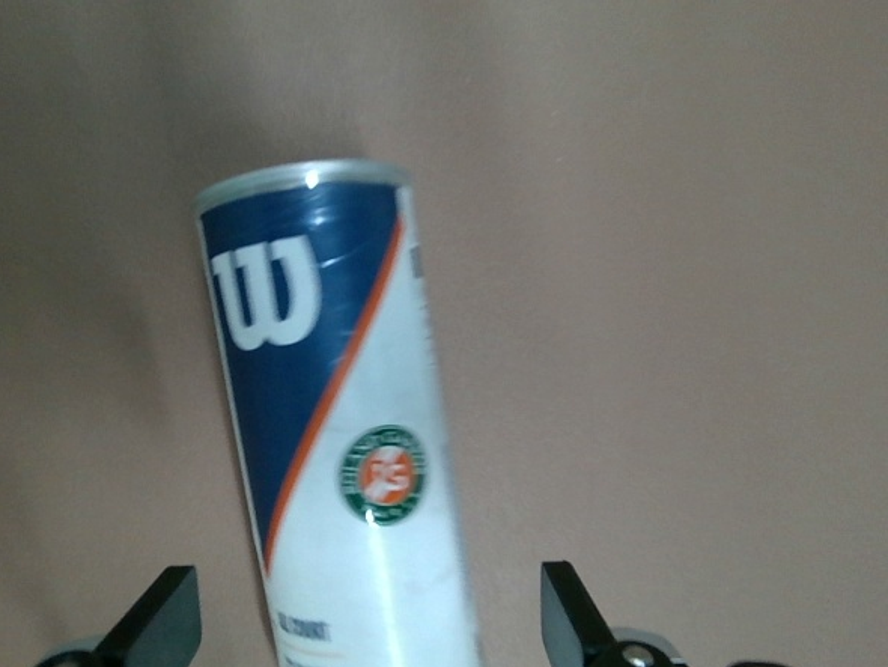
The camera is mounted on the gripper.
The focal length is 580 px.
Looking at the gripper, is the can at (313, 271) off to its left or its right?
[A] right [B] left
B
Guess how far the can at (313, 271) is from the lens.
[A] 45 inches [B] 23 inches [C] 12 inches [D] 6 inches
D
wrist view, how much up or down to line the jaws with the can at (313, 271)?
[A] up: 3 inches [B] down: 3 inches
A
